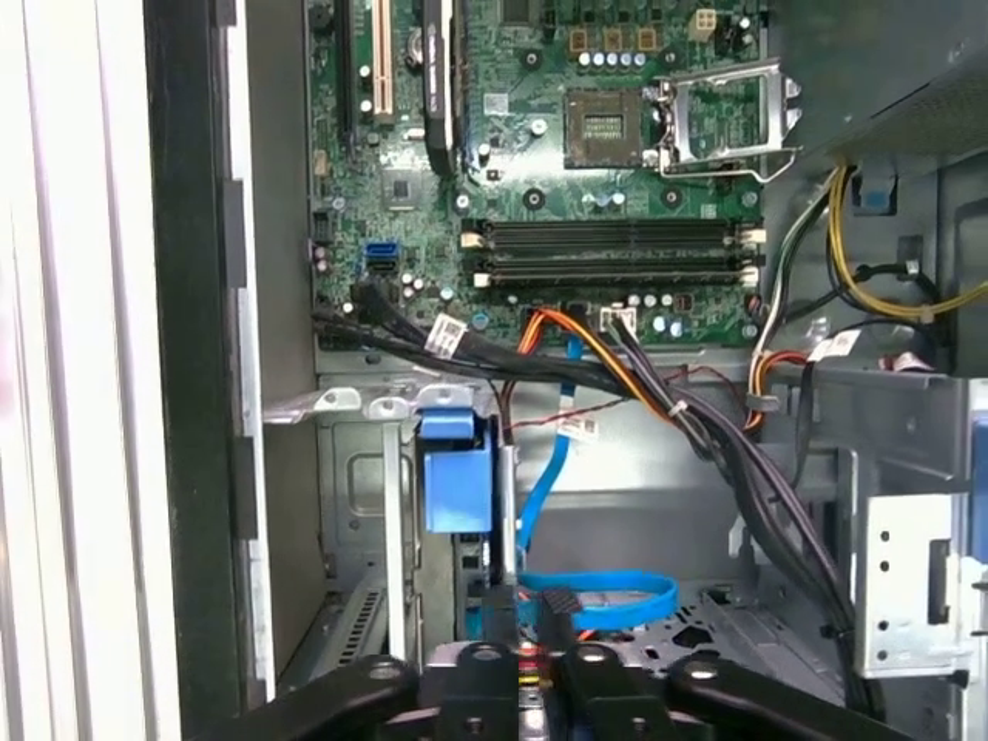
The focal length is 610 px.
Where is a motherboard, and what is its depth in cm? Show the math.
Pixel: (491, 184)
Opposite edges: (311, 172), (743, 172)
Apparent size = 743 - 311 = 432 px
True size ≈ 22.9 cm
Distance from the camera = focal length * true size / apparent size = 610 * 22.9 / 432 = 32.3 cm
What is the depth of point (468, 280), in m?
0.33
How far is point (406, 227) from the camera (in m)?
0.33
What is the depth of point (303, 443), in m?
0.32
